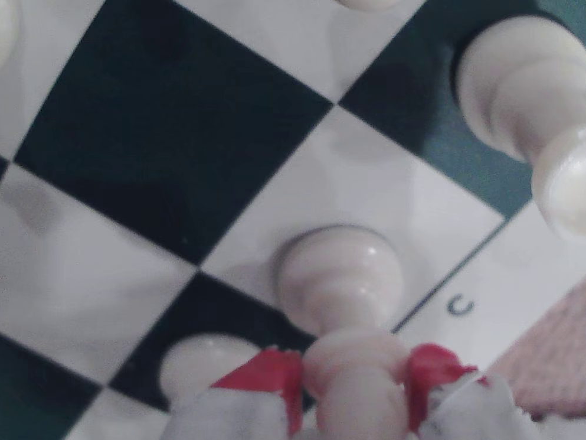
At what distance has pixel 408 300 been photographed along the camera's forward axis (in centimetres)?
12.7

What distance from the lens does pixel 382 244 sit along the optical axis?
0.117 metres

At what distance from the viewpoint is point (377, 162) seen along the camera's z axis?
0.111 meters

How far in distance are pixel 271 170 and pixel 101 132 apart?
0.027m

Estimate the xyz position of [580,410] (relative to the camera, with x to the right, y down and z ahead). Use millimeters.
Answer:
(65, 44, 151)

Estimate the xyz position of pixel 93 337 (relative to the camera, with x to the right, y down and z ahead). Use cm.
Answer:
(-3.7, 2.2, 13.0)

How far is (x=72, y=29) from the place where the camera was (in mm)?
96

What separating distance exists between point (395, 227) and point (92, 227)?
5.0cm

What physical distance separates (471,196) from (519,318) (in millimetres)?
31

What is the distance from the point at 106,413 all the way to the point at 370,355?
64mm

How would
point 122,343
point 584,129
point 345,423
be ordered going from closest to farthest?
point 584,129 → point 345,423 → point 122,343

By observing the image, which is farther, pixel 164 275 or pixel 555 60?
pixel 164 275

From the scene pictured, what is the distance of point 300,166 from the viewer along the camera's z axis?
111 mm

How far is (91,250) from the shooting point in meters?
0.119

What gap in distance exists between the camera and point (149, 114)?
0.344ft

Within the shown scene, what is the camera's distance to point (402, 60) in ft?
0.333

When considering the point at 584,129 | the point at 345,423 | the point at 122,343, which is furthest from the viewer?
the point at 122,343

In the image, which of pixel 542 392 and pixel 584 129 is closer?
pixel 584 129

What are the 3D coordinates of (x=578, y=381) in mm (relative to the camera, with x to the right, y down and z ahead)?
(61, 35, 145)

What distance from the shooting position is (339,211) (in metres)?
0.116

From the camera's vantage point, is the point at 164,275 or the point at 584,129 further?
the point at 164,275
